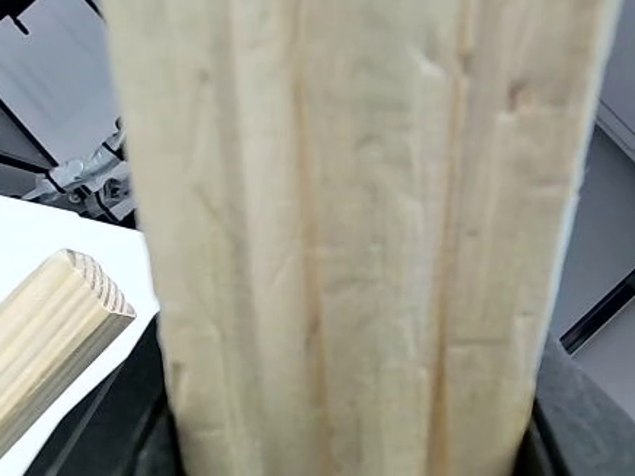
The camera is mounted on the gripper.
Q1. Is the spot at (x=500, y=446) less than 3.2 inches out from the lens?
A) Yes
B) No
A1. A)

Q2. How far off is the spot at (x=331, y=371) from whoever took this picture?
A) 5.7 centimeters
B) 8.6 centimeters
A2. A)

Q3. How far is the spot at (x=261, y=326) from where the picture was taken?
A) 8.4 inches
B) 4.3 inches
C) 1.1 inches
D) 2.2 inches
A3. D)

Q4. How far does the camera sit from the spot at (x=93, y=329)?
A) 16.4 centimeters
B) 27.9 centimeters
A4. A)

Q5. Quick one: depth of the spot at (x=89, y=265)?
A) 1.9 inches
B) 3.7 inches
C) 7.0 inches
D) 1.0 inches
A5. C)

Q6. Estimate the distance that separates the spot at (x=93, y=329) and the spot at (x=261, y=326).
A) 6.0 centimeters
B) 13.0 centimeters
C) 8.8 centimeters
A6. B)

